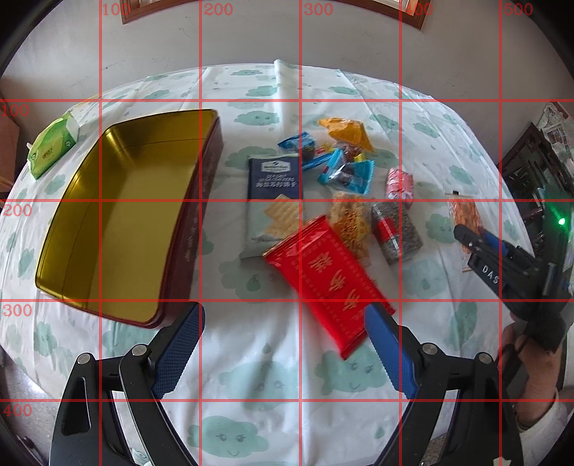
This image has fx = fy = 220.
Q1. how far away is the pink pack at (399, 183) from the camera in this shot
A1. 0.218 m

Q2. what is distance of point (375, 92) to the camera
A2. 0.381 m

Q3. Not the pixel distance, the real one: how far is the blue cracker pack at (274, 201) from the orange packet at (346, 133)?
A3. 0.131 m

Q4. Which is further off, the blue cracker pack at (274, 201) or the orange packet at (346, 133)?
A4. the orange packet

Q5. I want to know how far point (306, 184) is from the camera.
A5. 0.236 m

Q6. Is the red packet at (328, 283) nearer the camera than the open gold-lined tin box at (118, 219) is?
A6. yep

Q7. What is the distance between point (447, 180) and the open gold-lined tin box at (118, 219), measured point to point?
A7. 0.462 m

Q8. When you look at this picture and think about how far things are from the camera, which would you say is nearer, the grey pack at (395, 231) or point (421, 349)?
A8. point (421, 349)

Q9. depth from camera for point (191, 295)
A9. 0.174 m

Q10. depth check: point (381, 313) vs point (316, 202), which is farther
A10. point (316, 202)

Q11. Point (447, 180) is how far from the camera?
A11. 0.274 m

